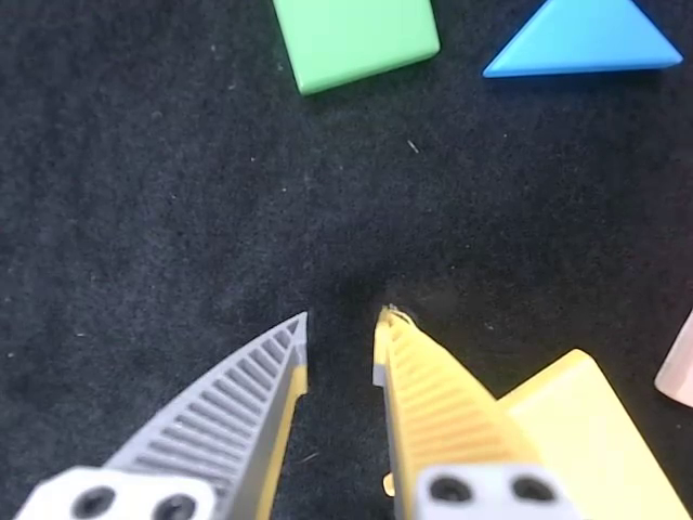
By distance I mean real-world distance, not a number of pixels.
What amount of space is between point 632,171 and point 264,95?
0.106 meters

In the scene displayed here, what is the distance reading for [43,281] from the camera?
14.9 centimetres

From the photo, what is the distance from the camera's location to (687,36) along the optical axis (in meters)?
0.134

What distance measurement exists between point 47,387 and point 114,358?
26 mm

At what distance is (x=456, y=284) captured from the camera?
14.3cm

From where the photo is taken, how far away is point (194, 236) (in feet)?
0.476

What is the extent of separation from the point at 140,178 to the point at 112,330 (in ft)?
0.158

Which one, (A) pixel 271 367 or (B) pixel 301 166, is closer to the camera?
(A) pixel 271 367

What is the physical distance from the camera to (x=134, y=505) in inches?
2.68

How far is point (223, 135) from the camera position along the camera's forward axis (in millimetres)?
141

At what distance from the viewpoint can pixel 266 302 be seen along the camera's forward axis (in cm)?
14.6

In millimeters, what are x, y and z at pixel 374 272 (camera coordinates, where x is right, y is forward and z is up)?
(8, 144, -4)

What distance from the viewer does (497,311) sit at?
14.4 centimetres

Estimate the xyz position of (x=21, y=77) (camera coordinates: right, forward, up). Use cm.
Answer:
(-9.4, 14.1, 5.2)

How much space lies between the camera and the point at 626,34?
12.4 centimetres

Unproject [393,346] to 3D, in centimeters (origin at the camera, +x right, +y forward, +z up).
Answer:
(1.2, 12.0, -2.1)

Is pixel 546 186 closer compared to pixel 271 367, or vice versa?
pixel 271 367

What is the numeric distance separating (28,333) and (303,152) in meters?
0.104

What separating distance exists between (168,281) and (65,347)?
41 mm

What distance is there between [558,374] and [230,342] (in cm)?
9.7
